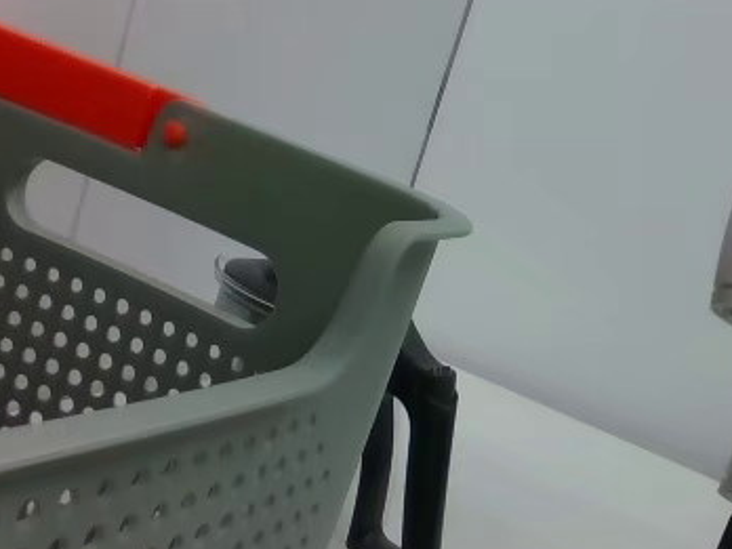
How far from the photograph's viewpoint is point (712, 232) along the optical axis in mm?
870

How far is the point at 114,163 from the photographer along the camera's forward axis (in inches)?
17.15

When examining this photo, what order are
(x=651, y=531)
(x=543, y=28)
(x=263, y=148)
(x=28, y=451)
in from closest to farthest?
1. (x=28, y=451)
2. (x=263, y=148)
3. (x=651, y=531)
4. (x=543, y=28)

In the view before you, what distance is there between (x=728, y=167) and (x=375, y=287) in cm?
60.5

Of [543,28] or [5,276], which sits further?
[543,28]

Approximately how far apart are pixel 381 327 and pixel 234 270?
8.77 inches

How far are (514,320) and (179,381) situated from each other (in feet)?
1.728

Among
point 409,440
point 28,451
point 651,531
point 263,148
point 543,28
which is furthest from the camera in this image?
point 543,28

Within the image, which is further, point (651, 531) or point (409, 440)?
point (651, 531)

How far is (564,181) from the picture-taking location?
0.904m

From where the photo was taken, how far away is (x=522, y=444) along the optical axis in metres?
0.815

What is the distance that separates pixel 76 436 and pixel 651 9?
0.711m

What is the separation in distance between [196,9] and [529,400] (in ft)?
1.322

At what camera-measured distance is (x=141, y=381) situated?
17.36 inches

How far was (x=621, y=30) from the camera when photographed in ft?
2.866

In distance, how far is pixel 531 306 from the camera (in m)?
0.926

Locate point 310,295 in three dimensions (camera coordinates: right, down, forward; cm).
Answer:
(-1.7, 0.7, 40.4)

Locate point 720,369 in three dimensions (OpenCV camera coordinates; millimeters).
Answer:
(247, 66, 879)

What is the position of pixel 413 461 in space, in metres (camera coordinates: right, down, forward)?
(0.020, 0.078, 0.531)

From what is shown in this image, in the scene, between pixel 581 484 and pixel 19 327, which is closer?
pixel 19 327

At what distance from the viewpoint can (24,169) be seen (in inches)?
17.89

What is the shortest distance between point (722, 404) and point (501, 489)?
234mm

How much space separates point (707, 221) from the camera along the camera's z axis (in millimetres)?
870
